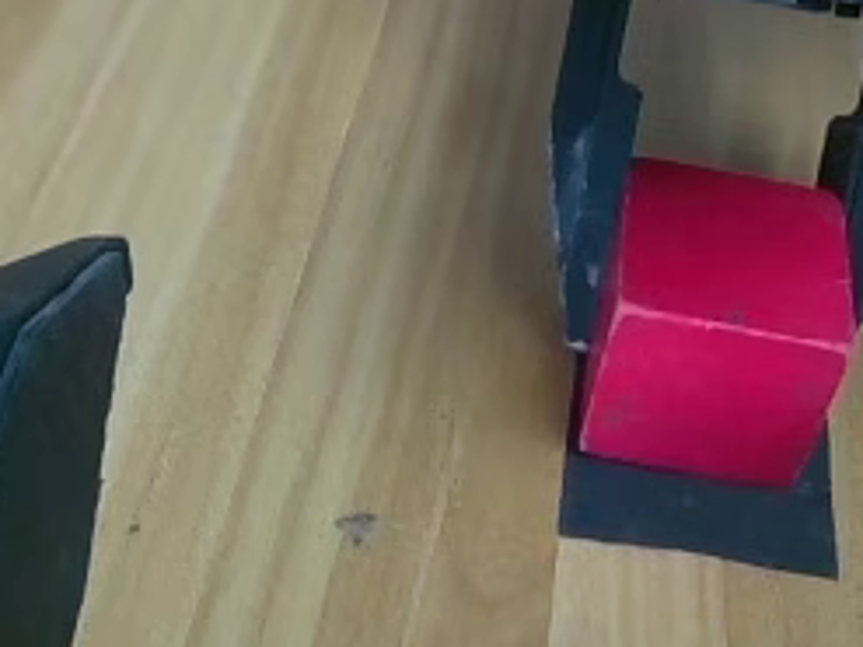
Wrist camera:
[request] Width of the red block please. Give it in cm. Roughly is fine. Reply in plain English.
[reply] Side to side, the width of the red block is about 4 centimeters.
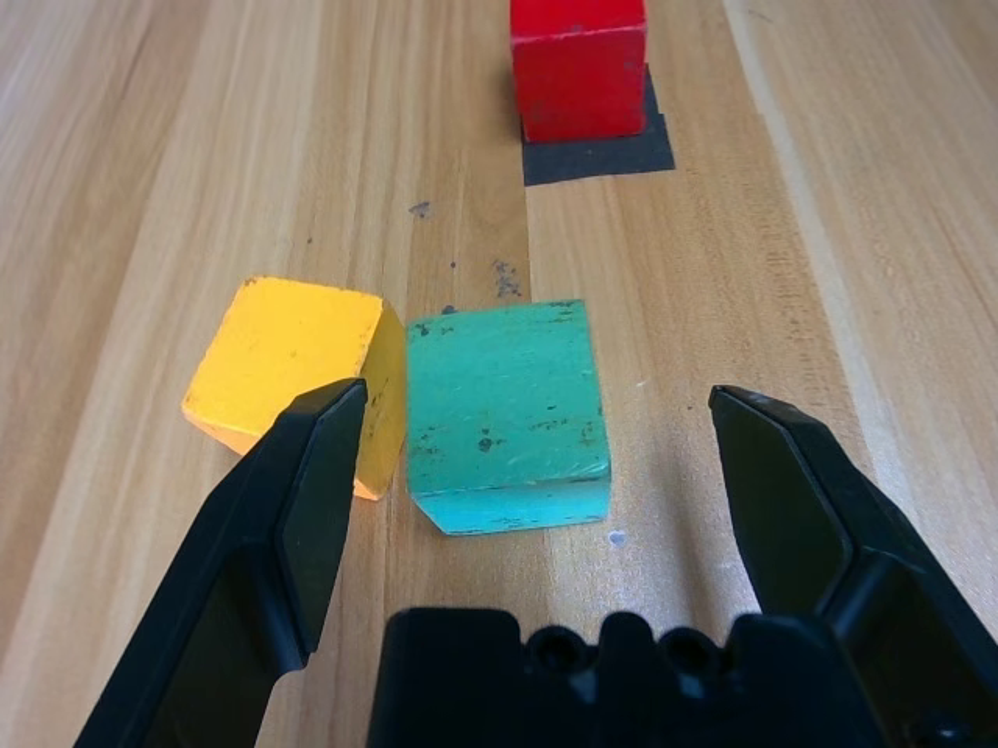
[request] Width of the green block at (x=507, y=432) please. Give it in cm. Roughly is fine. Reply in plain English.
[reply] Side to side, the width of the green block at (x=507, y=432) is about 4 centimeters.
